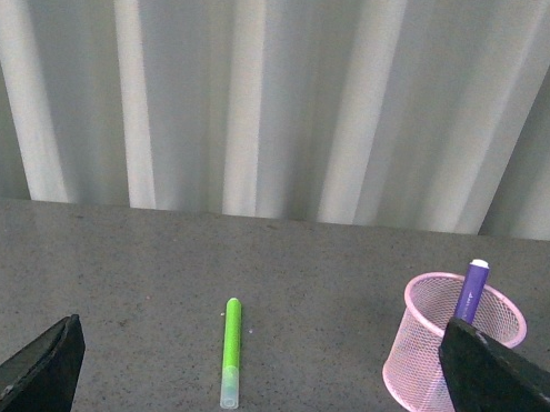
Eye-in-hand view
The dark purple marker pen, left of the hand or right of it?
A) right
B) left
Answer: A
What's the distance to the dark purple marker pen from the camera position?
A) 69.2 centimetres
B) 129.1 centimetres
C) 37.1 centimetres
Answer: C
